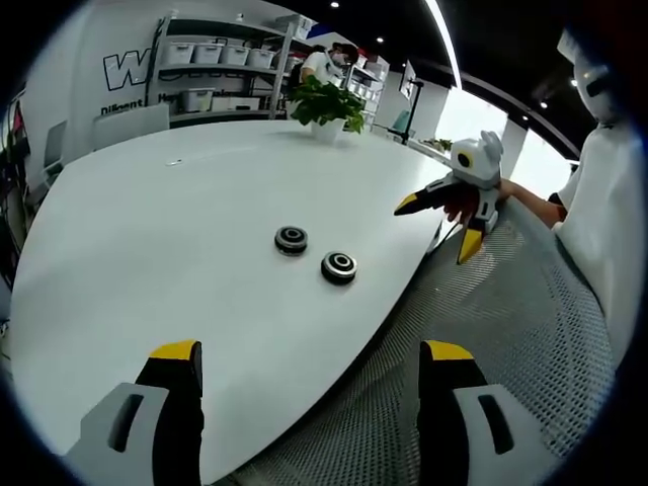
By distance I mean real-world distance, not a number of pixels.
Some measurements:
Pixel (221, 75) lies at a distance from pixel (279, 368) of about 302.2 cm.
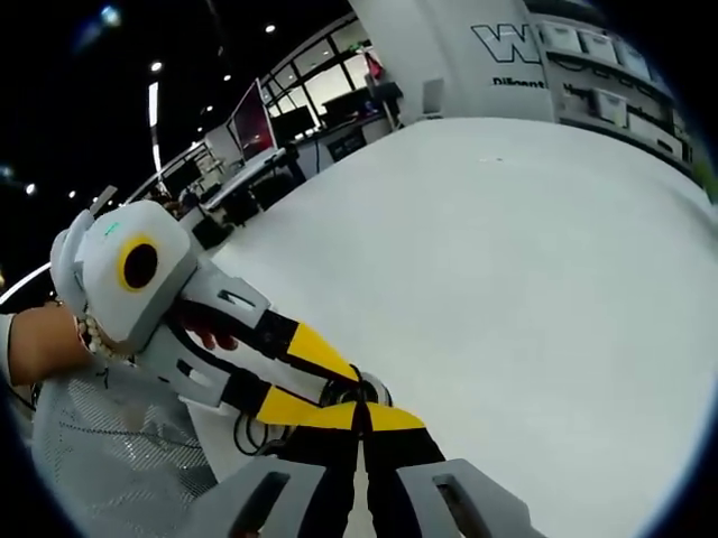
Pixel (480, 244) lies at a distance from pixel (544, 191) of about 16.5 cm.
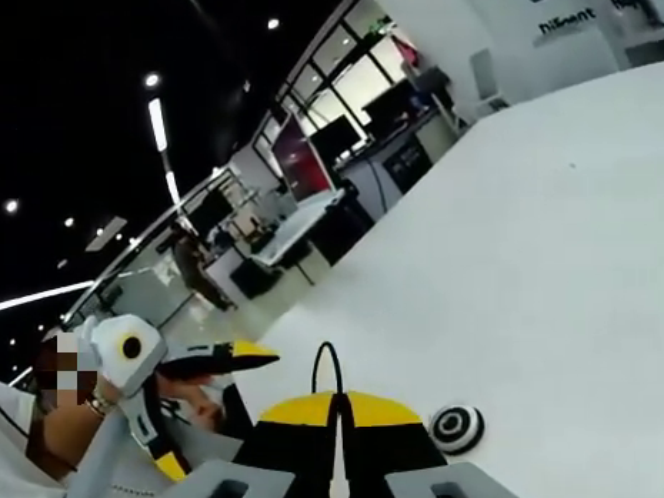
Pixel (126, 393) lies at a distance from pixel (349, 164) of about 222.9 cm.
